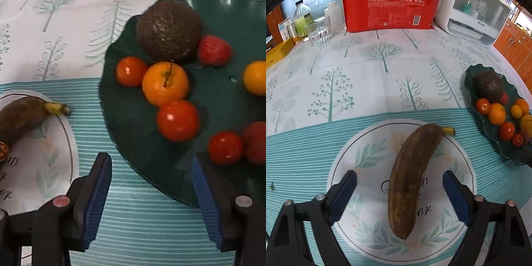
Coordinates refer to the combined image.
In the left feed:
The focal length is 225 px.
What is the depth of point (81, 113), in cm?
21.8
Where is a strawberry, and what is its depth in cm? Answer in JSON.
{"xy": [214, 50], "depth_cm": 19.4}
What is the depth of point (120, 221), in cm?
16.4
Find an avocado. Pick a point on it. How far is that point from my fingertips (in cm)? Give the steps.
Where the fingertips would meet: pixel (153, 161), depth ≈ 12.9 cm
Avocado: pixel (169, 34), depth ≈ 18.6 cm
Forward = object depth - fingertip depth = 18.6 - 12.9 = 5.7 cm
Right of the fingertips ≈ 1.4 cm
Down from the fingertips ≈ -9.2 cm
Distance = √(forward² + right² + down²) = √(5.7² + 1.4² + (-9.2)²) = 10.9 cm
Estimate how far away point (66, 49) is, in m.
0.266
